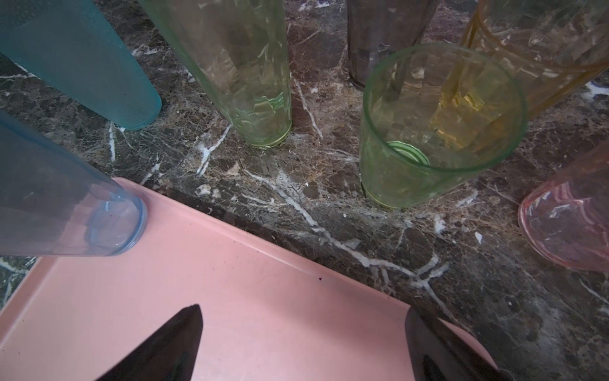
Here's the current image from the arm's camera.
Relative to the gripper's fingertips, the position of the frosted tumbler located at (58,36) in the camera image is higher.
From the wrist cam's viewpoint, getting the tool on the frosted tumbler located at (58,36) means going up.
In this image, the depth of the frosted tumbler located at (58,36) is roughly 16cm.
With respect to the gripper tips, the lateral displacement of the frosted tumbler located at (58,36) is 18cm left.
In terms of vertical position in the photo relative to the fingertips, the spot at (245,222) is further up.
